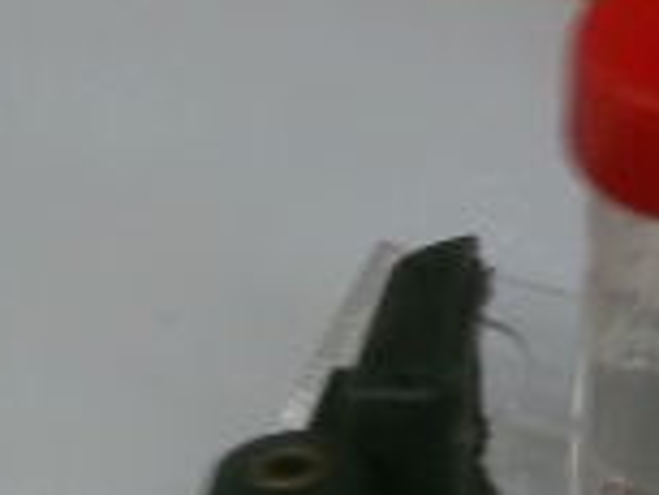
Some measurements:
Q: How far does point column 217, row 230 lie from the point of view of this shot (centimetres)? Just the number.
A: 24.0
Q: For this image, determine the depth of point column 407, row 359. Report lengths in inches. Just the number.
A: 3.2
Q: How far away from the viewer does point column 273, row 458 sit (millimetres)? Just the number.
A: 75
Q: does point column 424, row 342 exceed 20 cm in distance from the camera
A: Nope
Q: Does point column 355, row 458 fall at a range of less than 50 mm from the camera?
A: Nope
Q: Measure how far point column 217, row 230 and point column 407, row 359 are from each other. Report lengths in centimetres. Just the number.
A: 16.2
